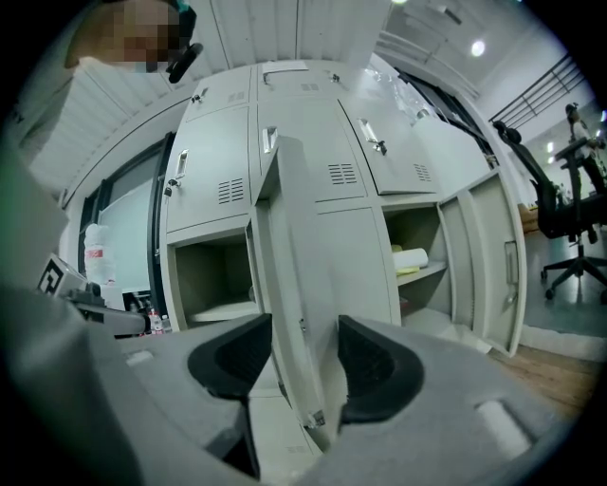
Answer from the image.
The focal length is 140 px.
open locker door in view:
Yes.
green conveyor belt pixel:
Not visible.
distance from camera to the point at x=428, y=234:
46.9 cm.
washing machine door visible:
No.
